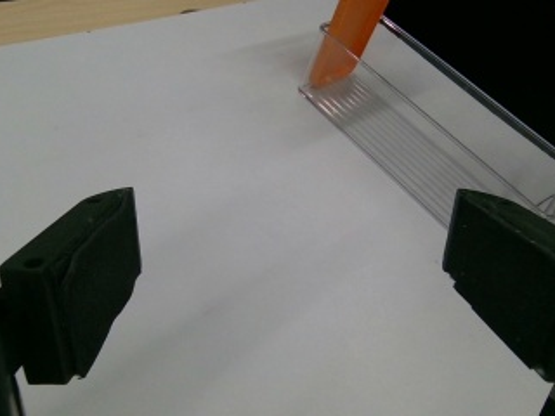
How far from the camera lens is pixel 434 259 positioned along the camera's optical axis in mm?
330

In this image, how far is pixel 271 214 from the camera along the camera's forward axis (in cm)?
30.6

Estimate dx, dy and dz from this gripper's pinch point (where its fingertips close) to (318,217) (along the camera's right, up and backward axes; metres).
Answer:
(0.027, -0.006, -0.207)

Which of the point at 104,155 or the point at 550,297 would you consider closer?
the point at 550,297

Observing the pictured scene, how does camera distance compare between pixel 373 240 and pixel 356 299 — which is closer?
pixel 356 299

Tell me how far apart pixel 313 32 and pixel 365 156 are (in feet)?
0.696

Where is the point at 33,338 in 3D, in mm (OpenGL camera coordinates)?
(-42, -22, -63)

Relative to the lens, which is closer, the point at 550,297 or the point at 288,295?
the point at 550,297

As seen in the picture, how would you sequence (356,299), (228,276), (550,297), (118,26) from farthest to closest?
(118,26) → (356,299) → (228,276) → (550,297)

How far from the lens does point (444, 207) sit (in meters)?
0.370

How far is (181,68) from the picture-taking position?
1.231 feet

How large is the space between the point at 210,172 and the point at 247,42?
20.3 centimetres

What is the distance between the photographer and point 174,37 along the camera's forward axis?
40.0cm

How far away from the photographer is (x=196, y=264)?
26.3 centimetres

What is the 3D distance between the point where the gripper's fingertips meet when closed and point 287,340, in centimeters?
16.4

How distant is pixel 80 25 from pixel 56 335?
17.30 inches

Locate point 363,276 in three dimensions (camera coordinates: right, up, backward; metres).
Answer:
(0.067, -0.054, -0.299)

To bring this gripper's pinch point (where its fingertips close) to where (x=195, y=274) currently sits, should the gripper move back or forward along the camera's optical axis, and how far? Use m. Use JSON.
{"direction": "forward", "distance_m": 0.146}

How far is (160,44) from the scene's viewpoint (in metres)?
0.388

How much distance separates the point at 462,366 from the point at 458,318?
0.038m

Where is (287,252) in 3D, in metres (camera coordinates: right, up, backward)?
(0.007, -0.034, -0.290)

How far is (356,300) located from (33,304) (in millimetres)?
250

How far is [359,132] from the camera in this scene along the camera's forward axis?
39.7 centimetres

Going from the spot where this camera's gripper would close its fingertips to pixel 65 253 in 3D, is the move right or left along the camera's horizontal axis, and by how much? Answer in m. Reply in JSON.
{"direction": "left", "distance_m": 0.045}

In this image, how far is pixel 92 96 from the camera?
32.1cm

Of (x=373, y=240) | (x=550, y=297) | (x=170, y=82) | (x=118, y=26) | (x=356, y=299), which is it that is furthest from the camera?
(x=118, y=26)
